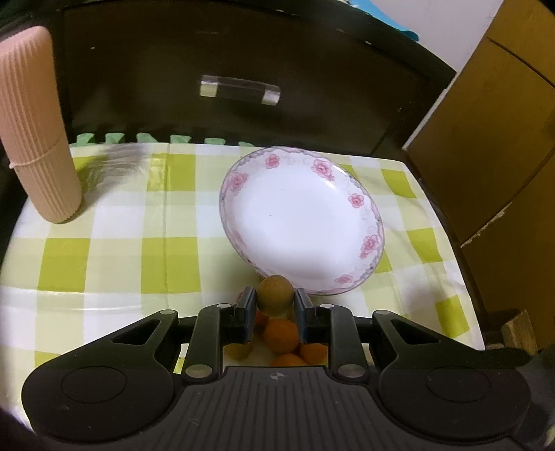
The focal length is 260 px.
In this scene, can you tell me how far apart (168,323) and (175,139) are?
28.7cm

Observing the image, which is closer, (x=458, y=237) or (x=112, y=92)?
(x=112, y=92)

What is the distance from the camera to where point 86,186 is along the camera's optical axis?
233 millimetres

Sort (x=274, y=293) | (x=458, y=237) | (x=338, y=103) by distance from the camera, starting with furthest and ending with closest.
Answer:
(x=458, y=237), (x=338, y=103), (x=274, y=293)

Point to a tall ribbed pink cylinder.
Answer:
(37, 132)

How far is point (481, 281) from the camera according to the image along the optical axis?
58.6 cm

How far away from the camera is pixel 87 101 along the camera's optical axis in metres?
0.229

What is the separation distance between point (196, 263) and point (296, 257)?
0.100 metres

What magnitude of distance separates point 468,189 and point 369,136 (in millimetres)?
550

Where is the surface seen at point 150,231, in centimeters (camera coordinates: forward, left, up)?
(23.7, 12.6, 0.4)

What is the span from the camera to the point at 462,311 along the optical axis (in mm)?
294

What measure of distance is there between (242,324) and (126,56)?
0.972 feet

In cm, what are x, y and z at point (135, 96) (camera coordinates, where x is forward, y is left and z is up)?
(24.6, 17.1, 16.7)

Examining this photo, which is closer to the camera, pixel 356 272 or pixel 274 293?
pixel 274 293

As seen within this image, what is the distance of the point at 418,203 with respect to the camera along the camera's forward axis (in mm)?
378

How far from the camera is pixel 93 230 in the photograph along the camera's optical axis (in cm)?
21.4

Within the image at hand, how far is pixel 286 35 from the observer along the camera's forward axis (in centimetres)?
21.8

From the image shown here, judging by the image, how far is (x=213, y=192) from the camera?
28.4 centimetres
